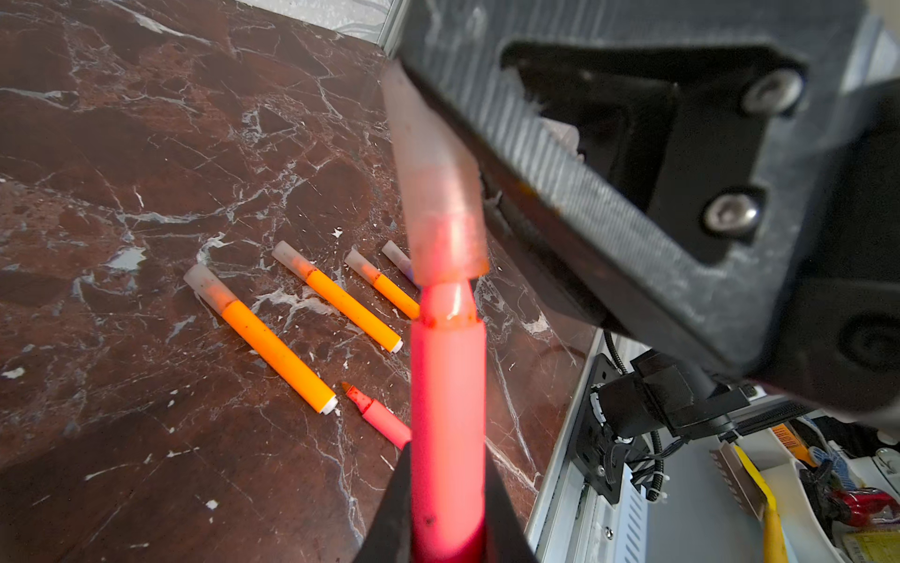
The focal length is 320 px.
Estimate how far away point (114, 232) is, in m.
0.216
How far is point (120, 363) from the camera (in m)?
0.182
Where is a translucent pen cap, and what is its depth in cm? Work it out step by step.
Pixel: (286, 254)
Edge pixels: (275, 246), (310, 273)
Size in the image = √((310 - 275)² + (273 - 246)²) = 44 px
Actual size ≈ 3.6 cm
Depth = focal length × actual size / size in the image = 320 × 3.6 / 44 = 26.2 cm
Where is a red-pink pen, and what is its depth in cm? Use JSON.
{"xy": [436, 165], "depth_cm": 5.7}
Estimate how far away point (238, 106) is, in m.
0.348
